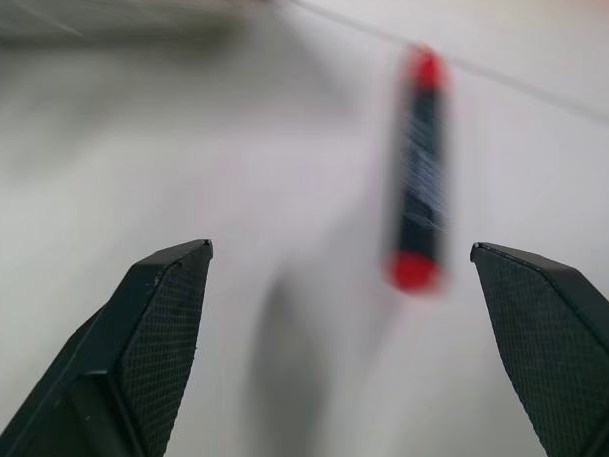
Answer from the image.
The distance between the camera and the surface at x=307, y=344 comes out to 13 cm.
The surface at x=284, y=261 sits 14 cm from the camera.
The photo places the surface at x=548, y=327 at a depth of 7 cm.
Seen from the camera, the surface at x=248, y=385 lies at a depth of 12 cm.
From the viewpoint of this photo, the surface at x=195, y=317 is 9 cm away.
